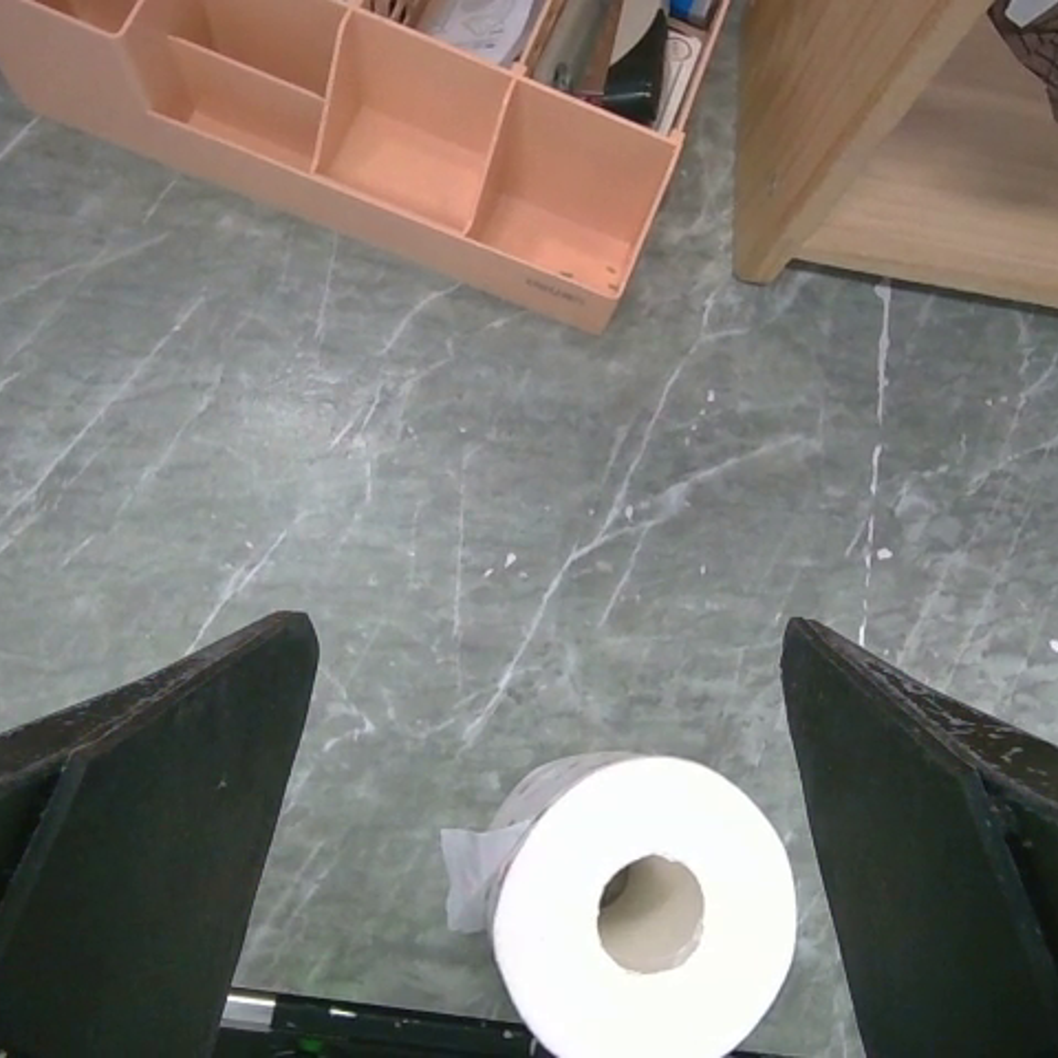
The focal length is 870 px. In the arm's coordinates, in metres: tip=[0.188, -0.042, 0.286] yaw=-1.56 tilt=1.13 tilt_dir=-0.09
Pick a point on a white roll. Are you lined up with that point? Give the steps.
White roll: pixel (693, 893)
Spot straight below the gripper: (467, 715)
Offset right in the image ≈ 0.075 m
Offset up in the image ≈ -0.067 m
Image right, in the arm's axes = (cos(yaw), sin(yaw)) = (cos(-1.56), sin(-1.56)) = (0.011, -1.000)
Image up, in the arm's axes = (-sin(yaw), cos(yaw)) = (1.000, 0.011)
Move = offset right · image right + offset up · image up = 0.075 · (0.011, -1.000) + (-0.067) · (1.000, 0.011) = (-0.066, -0.076) m
Goal = tip + move = (0.188, -0.042) + (-0.066, -0.076) = (0.122, -0.118) m
Distance to move = √((-0.066)² + (-0.076)²) = 0.101 m
Lined up (within 0.02 m)? 0.101 ≥ 0.02, so no
